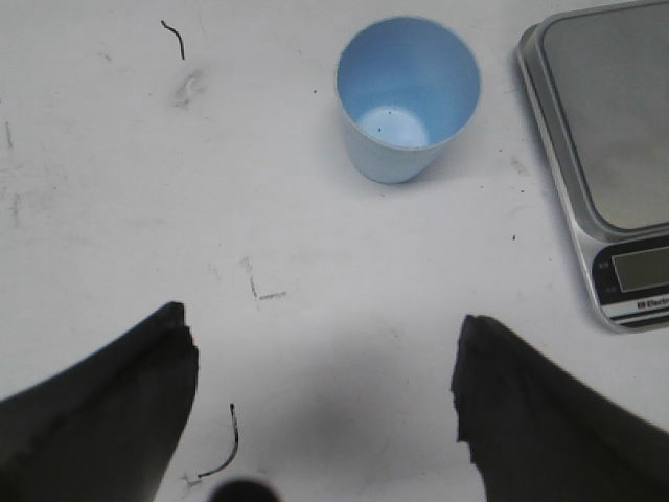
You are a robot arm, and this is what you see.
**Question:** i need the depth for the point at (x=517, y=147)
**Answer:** 34.4 cm

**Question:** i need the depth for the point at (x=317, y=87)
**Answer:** 35.3 cm

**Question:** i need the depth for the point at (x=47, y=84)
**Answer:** 34.8 cm

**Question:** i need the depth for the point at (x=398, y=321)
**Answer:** 31.5 cm

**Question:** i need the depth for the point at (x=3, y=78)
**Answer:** 34.9 cm

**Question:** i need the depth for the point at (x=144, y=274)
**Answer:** 31.9 cm

